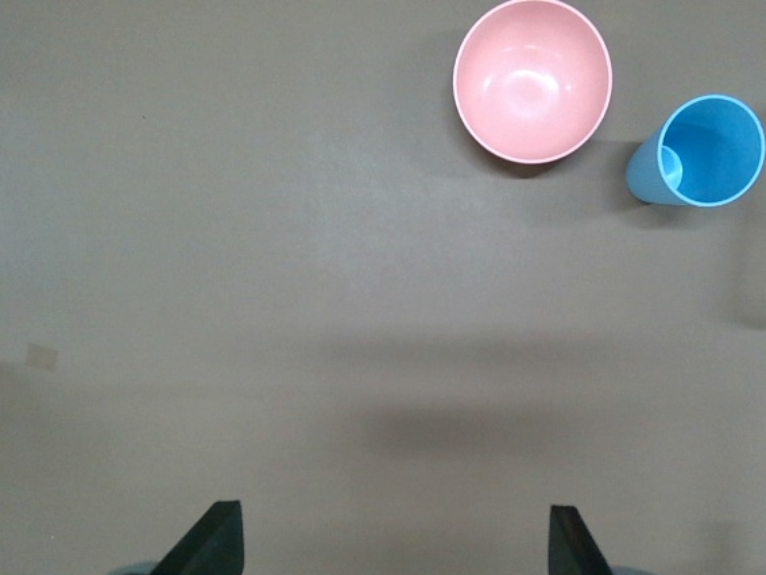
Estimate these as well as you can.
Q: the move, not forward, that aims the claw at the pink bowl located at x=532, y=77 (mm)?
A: right: 102 millimeters / up: 248 millimeters
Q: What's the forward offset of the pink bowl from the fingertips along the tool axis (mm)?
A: 338 millimeters
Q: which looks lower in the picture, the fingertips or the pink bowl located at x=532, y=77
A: the fingertips
